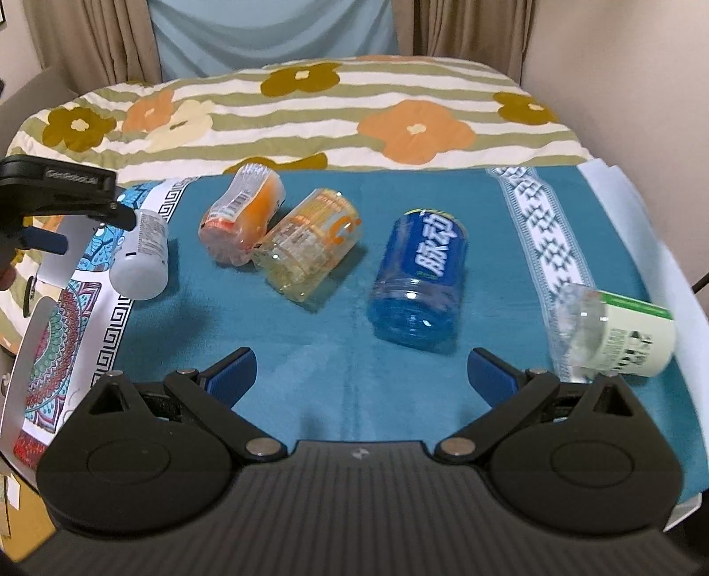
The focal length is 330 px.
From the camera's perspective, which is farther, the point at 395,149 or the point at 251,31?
the point at 251,31

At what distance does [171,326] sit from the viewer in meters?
0.26

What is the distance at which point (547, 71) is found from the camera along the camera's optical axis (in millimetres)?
935

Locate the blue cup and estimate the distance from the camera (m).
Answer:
(419, 283), 0.208 m

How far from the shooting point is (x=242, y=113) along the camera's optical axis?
83.2 centimetres

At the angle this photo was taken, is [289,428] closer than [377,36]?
Yes

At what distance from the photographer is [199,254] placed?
31.1 cm

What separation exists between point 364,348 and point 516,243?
183 mm

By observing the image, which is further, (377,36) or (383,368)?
(377,36)

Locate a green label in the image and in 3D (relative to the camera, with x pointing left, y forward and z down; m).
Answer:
[616, 337], at (-0.183, 0.179, 0.046)

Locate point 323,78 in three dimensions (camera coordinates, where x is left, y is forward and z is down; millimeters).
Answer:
(111, 906, -606)

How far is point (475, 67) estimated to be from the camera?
1036 millimetres

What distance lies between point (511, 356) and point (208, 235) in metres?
0.27

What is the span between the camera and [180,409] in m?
0.07

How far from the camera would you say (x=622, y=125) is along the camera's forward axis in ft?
2.13

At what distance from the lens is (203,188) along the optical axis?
1.227 feet

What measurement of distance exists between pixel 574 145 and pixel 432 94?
43.4 cm

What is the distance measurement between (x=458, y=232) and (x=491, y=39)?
139.8 cm

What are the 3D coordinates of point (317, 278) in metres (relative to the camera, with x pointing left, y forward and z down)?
(0.032, 0.257, 0.005)
